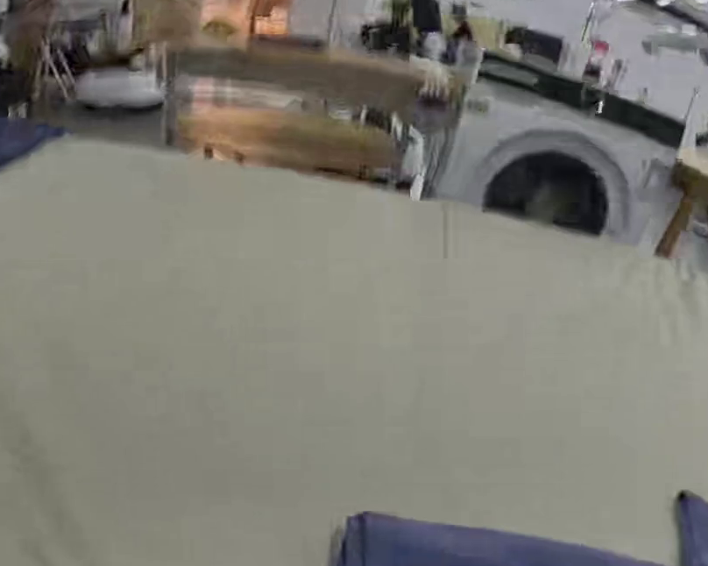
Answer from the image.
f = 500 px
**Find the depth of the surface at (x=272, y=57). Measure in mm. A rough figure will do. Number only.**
1231

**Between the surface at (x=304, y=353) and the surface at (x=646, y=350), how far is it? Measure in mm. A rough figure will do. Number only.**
392

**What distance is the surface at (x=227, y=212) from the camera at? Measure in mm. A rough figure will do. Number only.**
630

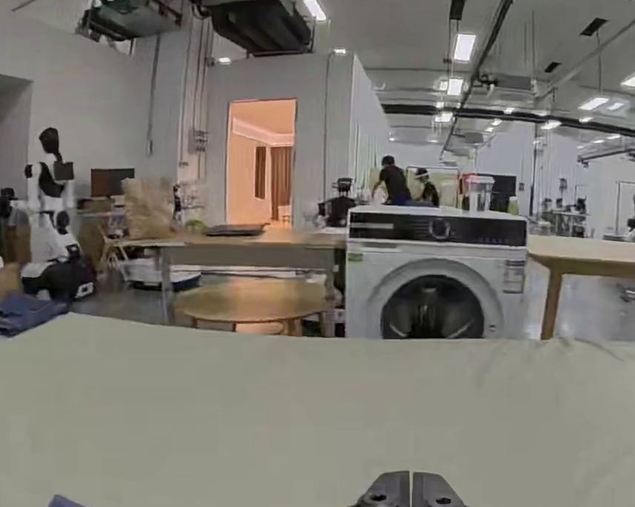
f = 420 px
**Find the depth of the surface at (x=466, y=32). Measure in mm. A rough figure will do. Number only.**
5894

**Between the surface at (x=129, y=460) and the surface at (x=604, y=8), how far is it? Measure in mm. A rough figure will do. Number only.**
9690

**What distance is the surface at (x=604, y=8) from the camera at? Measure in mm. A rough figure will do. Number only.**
6188

